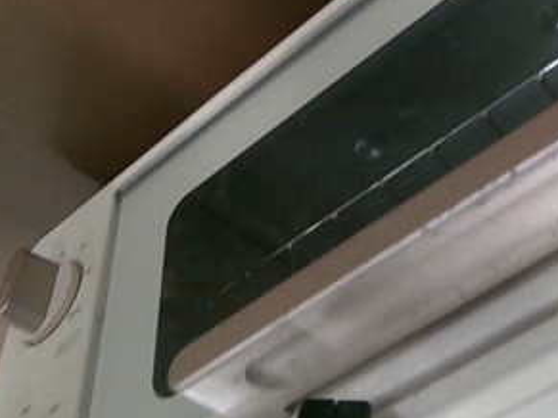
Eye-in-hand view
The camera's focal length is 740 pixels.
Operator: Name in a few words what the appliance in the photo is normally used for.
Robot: Toasting or heating food
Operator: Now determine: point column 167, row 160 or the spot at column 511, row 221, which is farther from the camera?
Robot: point column 167, row 160
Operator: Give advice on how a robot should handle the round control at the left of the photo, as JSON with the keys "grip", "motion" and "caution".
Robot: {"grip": "pinch the raised part from both sides", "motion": "rotate it gently about its own axis", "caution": "do not pull it outward or force it past its stop"}
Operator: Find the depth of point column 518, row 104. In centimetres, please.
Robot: 23.9
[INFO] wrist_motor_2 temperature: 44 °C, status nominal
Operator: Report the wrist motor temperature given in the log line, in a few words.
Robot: 44 °C
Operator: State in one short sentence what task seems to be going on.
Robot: The gripper seems to be reaching toward the front of a toaster oven, perhaps to open or close it.
